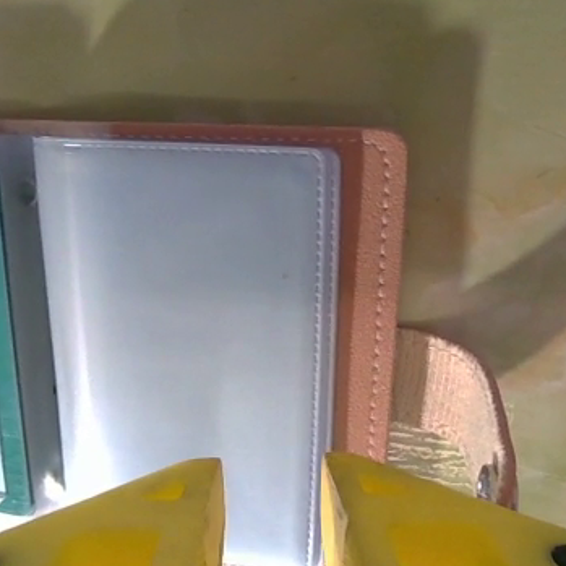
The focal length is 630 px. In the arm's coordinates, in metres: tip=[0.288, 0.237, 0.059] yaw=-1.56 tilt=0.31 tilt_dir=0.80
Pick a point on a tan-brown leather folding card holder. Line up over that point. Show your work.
Tan-brown leather folding card holder: at (375, 287)
Going straight down, the gripper lands at: (309, 383)
Error right in the image ≈ 0.012 m
Error up in the image ≈ 0.020 m
Image right, in the arm's axes = (cos(yaw), sin(yaw)) = (cos(-1.56), sin(-1.56)) = (0.011, -1.000)
Image up, in the arm's axes = (-sin(yaw), cos(yaw)) = (1.000, 0.011)
Move = error right × image right + error up × image up = 0.012 × (0.011, -1.000) + 0.020 × (1.000, 0.011) = (0.020, -0.012) m
Goal = tip + move = (0.288, 0.237) + (0.020, -0.012) = (0.308, 0.225) m
Length of the move = √(0.020² + (-0.012)²) = 0.023 m
Already lined up (within 0.02 m)? 0.023 ≥ 0.02, so no
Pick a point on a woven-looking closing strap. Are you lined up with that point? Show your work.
Woven-looking closing strap: at (451, 417)
Going straight down, the gripper lands at: (309, 383)
Error right in the image ≈ 0.028 m
Error up in the image ≈ -0.009 m
Image right, in the arm's axes = (cos(yaw), sin(yaw)) = (cos(-1.56), sin(-1.56)) = (0.011, -1.000)
Image up, in the arm's axes = (-sin(yaw), cos(yaw)) = (1.000, 0.011)
Move = error right × image right + error up × image up = 0.028 × (0.011, -1.000) + (-0.009) × (1.000, 0.011) = (-0.009, -0.028) m
Goal = tip + move = (0.288, 0.237) + (-0.009, -0.028) = (0.279, 0.209) m
Length of the move = √((-0.009)² + (-0.028)²) = 0.029 m
Lined up (within 0.02 m)? 0.029 ≥ 0.02, so no
